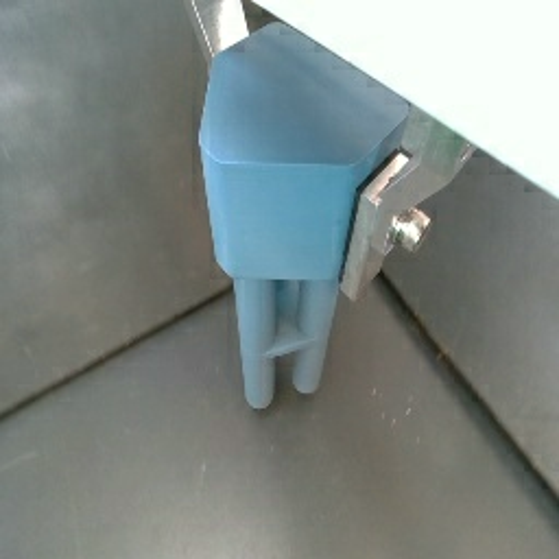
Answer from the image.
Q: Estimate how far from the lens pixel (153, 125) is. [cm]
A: 24.7 centimeters.
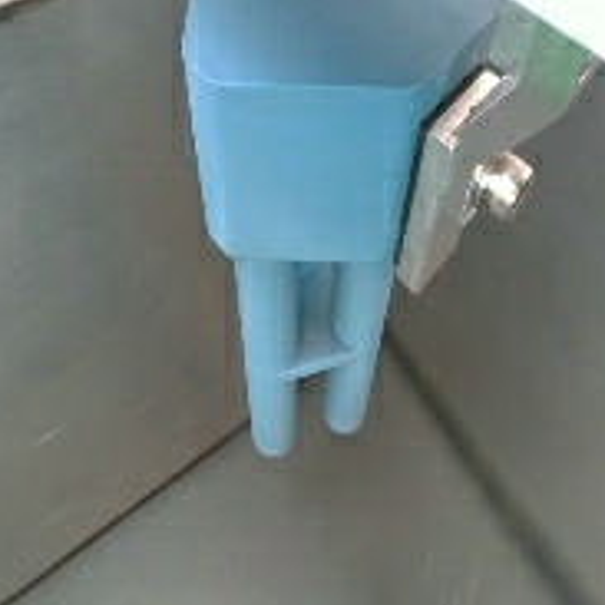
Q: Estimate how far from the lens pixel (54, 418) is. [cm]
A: 27.7 centimeters.
